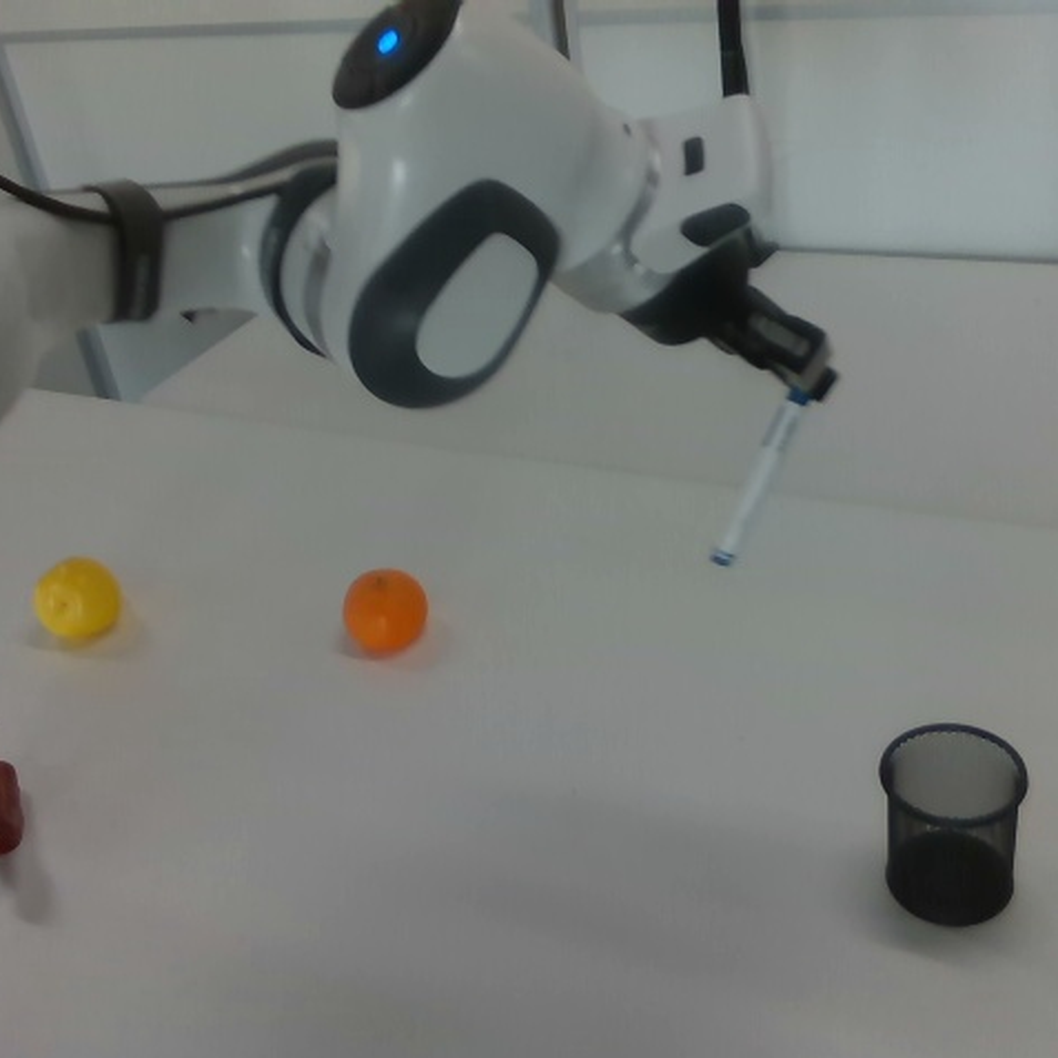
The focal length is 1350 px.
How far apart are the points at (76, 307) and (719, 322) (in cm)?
32.3
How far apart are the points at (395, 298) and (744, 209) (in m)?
0.174
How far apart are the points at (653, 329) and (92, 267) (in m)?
0.284
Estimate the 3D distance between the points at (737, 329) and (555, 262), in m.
0.125
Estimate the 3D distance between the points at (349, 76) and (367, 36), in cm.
2.3
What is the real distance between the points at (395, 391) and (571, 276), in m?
0.110
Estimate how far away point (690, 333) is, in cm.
71.8
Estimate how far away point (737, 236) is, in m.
0.716
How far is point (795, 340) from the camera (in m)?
0.723
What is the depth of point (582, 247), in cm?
64.5
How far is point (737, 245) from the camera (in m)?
0.711
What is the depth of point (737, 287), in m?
0.710
